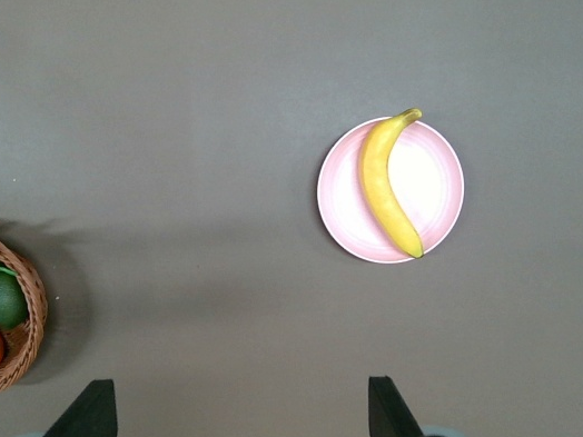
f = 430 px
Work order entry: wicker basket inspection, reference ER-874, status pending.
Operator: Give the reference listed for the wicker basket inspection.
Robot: ER-874
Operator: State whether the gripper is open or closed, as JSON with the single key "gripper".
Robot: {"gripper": "open"}
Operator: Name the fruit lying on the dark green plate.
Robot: The plate is pink, not dark green, and the fruit on it is a banana.
Operator: How far back from the lens is the yellow banana seen at column 384, row 184 (metres)?
Robot: Approximately 0.563 m.
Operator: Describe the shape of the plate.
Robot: Round
